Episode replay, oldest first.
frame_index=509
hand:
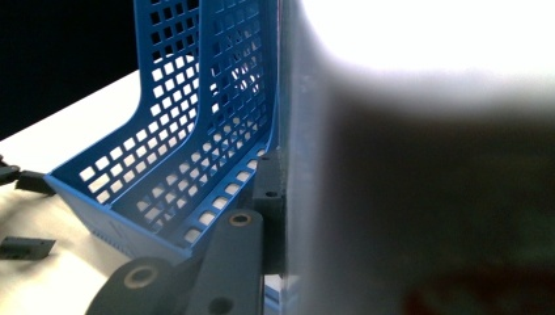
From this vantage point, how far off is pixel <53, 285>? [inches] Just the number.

11

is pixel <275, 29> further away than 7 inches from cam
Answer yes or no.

yes

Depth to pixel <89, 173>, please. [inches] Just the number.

15

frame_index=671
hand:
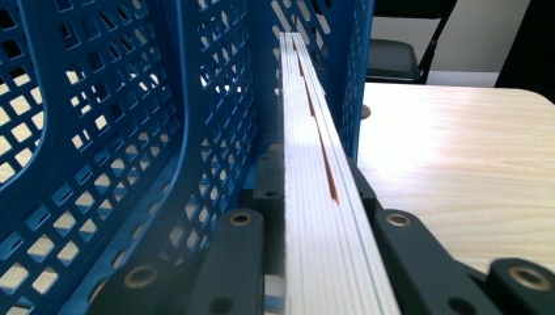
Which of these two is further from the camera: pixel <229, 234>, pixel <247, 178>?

pixel <247, 178>

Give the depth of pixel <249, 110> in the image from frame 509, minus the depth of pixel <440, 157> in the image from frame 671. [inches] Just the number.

3

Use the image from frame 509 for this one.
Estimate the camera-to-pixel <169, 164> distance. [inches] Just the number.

11

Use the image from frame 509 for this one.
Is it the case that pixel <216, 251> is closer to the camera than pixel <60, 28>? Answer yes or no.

yes

